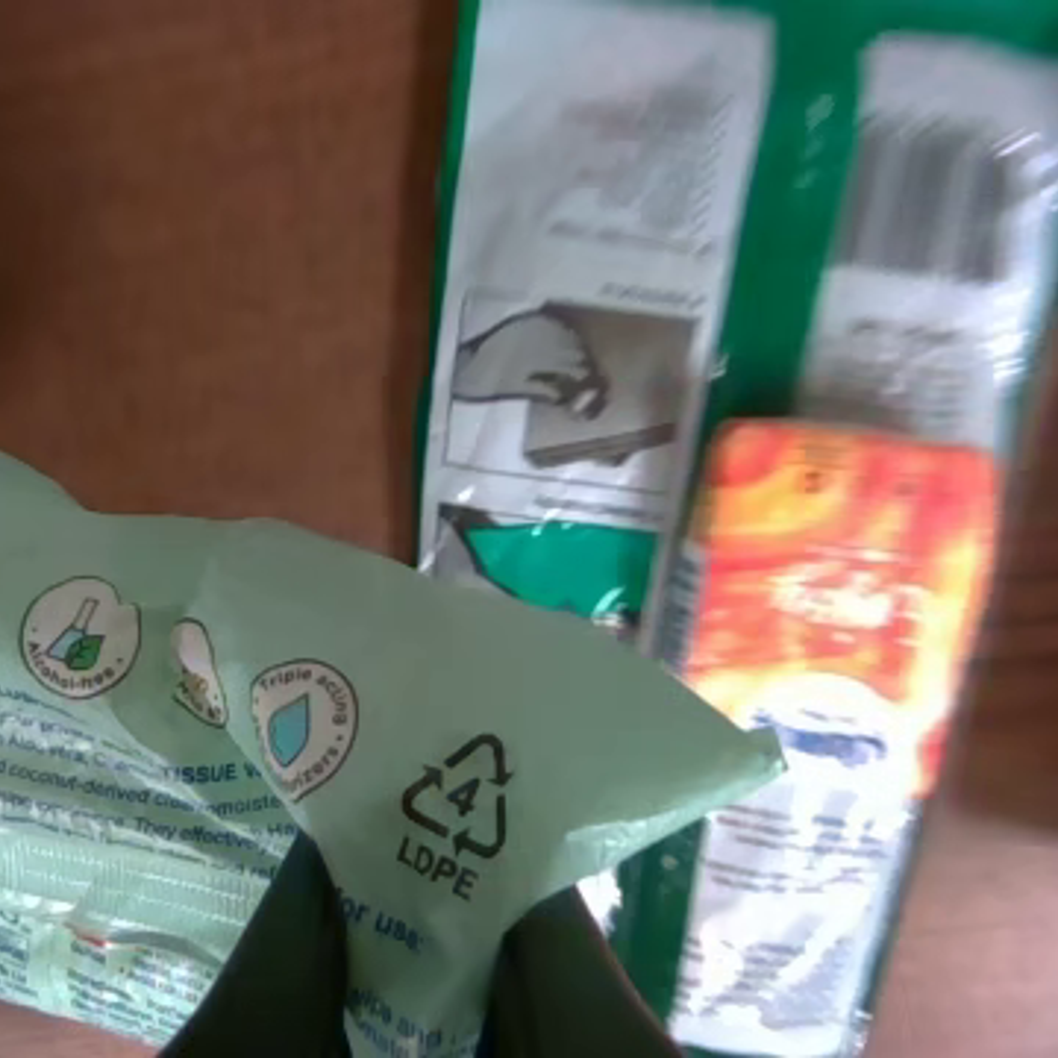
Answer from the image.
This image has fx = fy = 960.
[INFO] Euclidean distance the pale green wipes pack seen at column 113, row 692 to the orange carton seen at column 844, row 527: 149mm
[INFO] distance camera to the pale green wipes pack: 99mm
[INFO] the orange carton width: 57mm
